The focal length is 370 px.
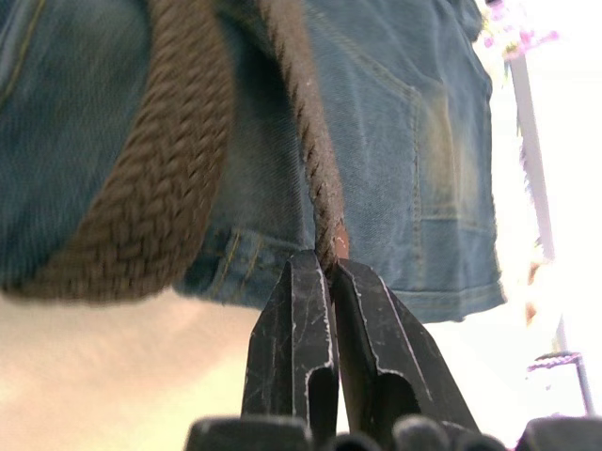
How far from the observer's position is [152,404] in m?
0.110

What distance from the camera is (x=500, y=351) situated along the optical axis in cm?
41.4

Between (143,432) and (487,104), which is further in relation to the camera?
(487,104)

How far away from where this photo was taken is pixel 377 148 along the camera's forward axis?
220 millimetres

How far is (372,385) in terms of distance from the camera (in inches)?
2.39

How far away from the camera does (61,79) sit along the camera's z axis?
0.087m

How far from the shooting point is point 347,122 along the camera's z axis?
198 millimetres

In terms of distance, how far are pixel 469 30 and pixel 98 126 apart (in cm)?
42.1

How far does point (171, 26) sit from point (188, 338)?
9.1 centimetres

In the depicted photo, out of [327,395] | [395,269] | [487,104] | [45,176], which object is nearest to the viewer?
[327,395]

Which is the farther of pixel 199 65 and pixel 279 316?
pixel 199 65

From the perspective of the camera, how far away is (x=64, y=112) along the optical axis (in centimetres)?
8.7

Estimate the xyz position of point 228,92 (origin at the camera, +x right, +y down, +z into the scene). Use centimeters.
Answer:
(-2.1, -3.9, 10.7)

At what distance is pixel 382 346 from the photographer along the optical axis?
0.208 feet

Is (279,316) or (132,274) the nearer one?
(279,316)

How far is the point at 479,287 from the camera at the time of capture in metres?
0.346

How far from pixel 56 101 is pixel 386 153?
178mm

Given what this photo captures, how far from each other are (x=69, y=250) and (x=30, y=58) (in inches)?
1.75

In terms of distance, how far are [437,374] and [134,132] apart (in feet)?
0.277

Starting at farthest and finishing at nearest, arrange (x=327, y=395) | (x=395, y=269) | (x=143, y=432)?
1. (x=395, y=269)
2. (x=143, y=432)
3. (x=327, y=395)

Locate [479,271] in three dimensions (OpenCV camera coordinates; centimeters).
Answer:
(16.9, 4.1, 35.3)

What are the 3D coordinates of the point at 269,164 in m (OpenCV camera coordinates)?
(-0.011, -0.022, 0.132)
